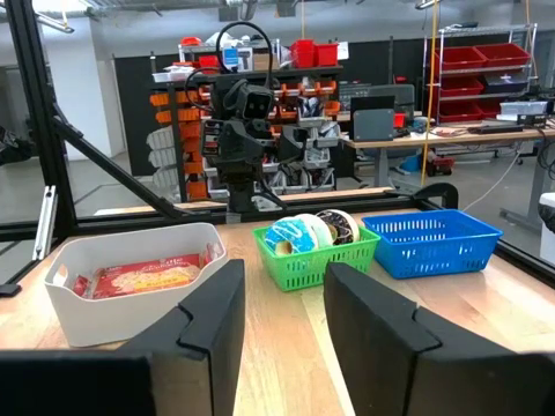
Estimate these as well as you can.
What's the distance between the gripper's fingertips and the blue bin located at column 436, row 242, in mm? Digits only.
429
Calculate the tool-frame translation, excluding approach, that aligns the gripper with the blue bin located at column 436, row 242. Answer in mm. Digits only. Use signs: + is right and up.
(228, -147)
